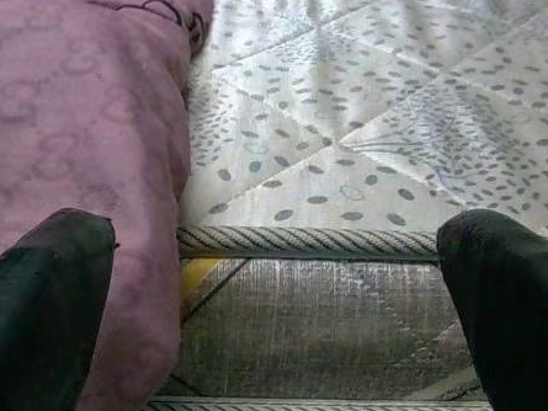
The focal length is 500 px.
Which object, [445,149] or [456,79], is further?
[456,79]

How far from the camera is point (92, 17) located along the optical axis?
171 mm

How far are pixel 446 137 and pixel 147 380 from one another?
0.20 metres

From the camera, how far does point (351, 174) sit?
0.23 m

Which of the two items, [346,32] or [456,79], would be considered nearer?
[456,79]

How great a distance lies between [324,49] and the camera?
33.0cm

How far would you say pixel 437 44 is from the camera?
0.34 m

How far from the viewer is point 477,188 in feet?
0.75

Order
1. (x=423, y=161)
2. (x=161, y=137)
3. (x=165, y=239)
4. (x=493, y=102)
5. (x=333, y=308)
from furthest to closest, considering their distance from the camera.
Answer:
(x=493, y=102), (x=423, y=161), (x=333, y=308), (x=161, y=137), (x=165, y=239)

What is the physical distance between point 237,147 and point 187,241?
7.0 cm

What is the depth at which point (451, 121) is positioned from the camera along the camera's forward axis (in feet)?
0.89

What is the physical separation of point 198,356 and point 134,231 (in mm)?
81

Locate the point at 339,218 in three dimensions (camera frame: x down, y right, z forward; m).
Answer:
(0.005, 0.027, 0.211)

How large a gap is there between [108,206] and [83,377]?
6.2 centimetres

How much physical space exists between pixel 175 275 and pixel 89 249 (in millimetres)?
58

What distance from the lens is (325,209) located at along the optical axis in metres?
0.21

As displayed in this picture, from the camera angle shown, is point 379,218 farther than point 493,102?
No

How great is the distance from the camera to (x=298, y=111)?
0.27 meters

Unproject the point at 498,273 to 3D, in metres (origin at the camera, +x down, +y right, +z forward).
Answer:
(0.011, 0.035, 0.083)

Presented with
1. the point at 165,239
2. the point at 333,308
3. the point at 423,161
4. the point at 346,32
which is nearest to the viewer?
the point at 165,239

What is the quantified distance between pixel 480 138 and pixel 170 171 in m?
0.17

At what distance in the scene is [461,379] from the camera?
0.671 feet

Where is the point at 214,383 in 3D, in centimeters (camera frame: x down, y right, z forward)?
(7.1, -2.4, 20.1)
